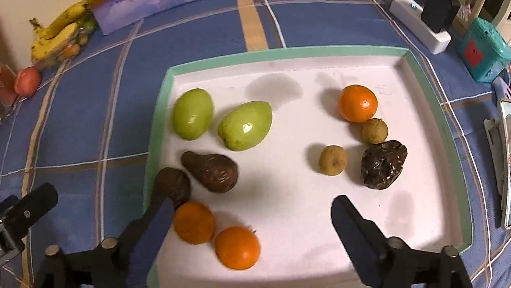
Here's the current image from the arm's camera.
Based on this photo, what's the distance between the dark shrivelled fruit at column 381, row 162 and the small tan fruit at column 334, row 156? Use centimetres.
4.0 centimetres

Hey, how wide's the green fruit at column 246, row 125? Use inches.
2.0 inches

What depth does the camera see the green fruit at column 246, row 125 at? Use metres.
0.184 metres

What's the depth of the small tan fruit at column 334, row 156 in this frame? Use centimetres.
16.8 centimetres

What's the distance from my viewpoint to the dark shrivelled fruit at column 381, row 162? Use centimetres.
15.1 centimetres

